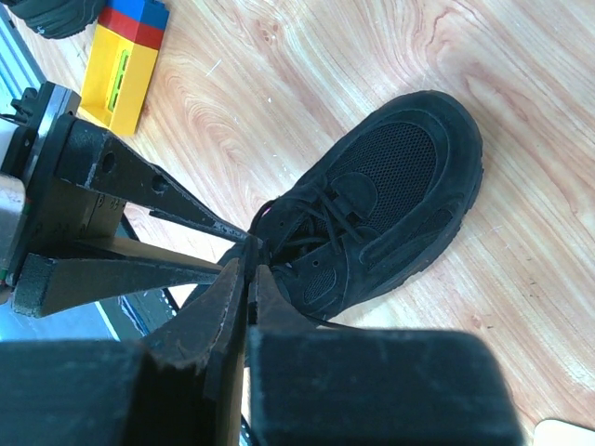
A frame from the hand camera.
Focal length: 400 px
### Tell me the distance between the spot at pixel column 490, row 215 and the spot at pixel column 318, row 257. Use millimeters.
122

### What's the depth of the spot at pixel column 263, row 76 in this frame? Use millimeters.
344

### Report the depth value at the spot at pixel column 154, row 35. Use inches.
15.2

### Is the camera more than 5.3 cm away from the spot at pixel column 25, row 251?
Yes.

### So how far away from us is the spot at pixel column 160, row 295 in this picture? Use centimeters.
45.8

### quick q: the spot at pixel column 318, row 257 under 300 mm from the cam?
Yes.

